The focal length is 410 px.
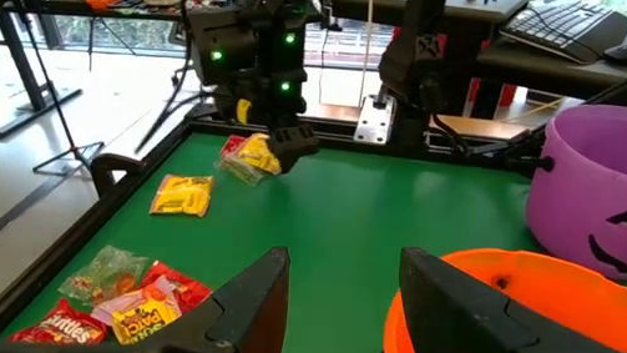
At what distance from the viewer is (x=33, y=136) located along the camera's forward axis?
2.401 meters

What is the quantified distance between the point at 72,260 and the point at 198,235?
0.139 meters

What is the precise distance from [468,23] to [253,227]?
0.679 meters

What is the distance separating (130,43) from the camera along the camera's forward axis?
344.8 cm

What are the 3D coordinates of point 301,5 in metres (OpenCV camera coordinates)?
(-0.014, -0.183, 0.441)

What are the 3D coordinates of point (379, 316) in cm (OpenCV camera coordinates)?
(6.3, 13.5, 38.5)

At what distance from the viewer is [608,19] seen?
1014 millimetres

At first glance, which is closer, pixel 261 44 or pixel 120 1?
pixel 261 44

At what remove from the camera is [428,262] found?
0.303 ft

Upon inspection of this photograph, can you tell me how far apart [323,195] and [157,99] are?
8.728 ft

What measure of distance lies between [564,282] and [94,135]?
2664mm

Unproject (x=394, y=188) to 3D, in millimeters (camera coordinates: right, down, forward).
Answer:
(111, 18, 562)

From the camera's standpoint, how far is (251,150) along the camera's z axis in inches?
23.54

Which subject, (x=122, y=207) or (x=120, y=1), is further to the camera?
(x=120, y=1)

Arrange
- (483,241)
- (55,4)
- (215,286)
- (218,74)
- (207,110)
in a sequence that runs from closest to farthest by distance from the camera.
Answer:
1. (215,286)
2. (218,74)
3. (483,241)
4. (207,110)
5. (55,4)

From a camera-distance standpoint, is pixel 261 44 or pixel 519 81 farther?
pixel 519 81

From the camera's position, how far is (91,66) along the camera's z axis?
10.962ft

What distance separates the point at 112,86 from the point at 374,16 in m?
2.690

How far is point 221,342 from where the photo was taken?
0.057m

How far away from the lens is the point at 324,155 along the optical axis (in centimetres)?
63.1

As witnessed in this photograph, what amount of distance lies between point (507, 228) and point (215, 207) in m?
0.366

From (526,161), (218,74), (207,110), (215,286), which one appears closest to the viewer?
(215,286)

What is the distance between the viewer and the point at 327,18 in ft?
3.535
